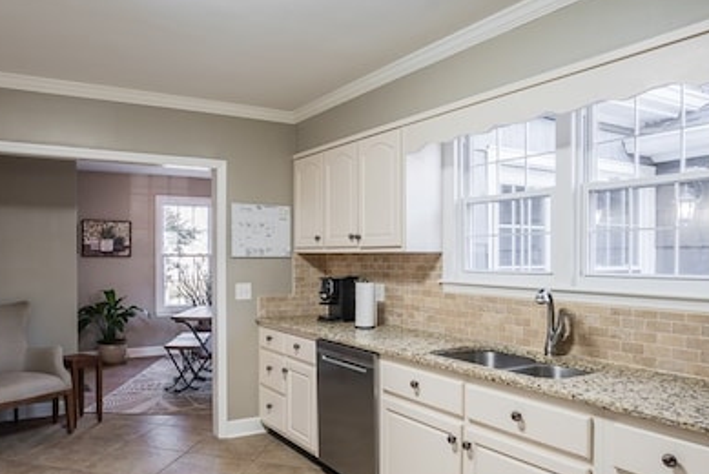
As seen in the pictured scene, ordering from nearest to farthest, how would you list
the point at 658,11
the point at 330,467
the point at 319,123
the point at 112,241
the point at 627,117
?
1. the point at 658,11
2. the point at 627,117
3. the point at 330,467
4. the point at 319,123
5. the point at 112,241

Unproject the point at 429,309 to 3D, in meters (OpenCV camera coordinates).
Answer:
(0.45, 0.45, 3.56)

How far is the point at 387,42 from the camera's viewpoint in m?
3.15

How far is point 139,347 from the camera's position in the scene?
749cm

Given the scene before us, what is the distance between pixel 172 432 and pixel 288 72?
278 cm

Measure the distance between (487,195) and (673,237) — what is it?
102cm

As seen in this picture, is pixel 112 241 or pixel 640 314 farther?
pixel 112 241

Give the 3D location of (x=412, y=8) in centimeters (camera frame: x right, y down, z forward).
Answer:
(25, -104, 274)

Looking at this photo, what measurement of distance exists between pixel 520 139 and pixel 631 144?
2.04ft

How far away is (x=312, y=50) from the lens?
10.6 feet

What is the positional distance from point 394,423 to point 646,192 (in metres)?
1.57

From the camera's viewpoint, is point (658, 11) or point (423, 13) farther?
point (423, 13)

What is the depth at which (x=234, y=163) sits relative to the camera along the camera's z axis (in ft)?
13.9

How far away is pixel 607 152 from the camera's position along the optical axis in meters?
2.80

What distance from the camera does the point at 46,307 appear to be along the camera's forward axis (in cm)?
468

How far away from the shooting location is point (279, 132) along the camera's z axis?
4.49 metres

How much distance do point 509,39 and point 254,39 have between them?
126 cm

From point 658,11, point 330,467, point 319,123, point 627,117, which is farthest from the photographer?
point 319,123

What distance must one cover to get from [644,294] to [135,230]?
6634mm

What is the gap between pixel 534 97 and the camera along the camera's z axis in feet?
8.78

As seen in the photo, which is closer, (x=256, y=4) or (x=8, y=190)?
(x=256, y=4)

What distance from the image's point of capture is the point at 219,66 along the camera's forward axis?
3421 mm

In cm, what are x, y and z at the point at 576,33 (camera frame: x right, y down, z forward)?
(91, -84, 257)
